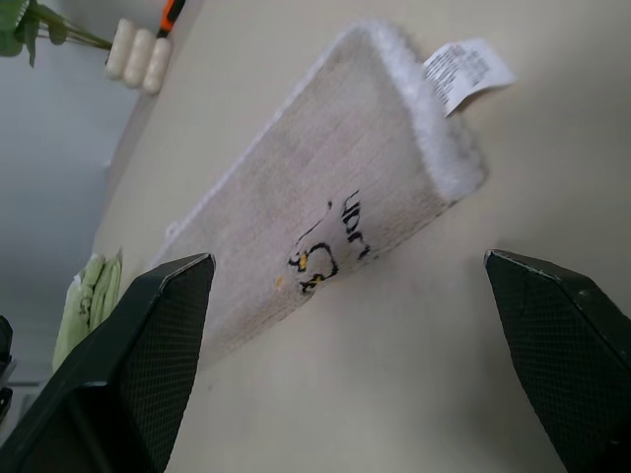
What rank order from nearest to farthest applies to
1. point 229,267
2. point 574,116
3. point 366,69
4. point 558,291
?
point 558,291 < point 574,116 < point 366,69 < point 229,267

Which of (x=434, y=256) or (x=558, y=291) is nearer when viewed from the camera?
(x=558, y=291)

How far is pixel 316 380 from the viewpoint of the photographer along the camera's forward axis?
15.2cm

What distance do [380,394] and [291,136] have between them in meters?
0.13

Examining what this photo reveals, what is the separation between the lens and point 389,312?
12.9 cm

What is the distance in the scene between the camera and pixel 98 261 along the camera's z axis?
531mm

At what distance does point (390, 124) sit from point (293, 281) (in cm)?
7.9

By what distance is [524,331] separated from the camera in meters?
0.08

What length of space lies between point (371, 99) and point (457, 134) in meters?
0.05

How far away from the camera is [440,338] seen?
11.3 centimetres

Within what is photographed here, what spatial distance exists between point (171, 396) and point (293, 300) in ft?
0.34

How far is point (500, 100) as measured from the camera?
0.11 m

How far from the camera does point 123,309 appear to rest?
0.218 ft

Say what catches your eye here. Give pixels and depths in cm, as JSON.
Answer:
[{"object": "white tag", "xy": [469, 68], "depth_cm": 12.4}]

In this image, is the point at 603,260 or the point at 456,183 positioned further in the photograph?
the point at 456,183

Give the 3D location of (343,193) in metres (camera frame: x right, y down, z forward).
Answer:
(0.013, -0.017, 0.157)

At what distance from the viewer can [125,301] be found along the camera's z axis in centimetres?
6.9

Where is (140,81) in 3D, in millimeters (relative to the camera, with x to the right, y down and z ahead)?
(-271, -247, 616)
